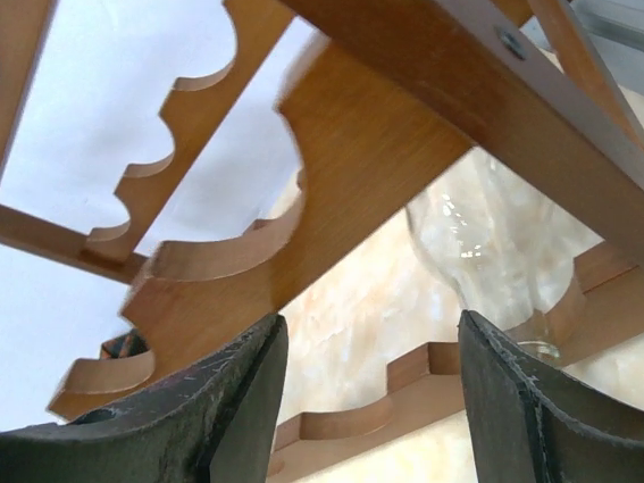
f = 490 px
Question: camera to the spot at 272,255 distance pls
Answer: approximately 13.3 cm

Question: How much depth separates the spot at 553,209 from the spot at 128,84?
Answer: approximately 31.9 cm

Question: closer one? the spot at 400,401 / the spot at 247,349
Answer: the spot at 247,349

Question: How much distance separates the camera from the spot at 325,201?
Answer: approximately 11.6 cm

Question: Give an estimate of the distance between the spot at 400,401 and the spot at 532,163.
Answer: approximately 14.4 cm

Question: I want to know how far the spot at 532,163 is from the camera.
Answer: approximately 9.7 cm

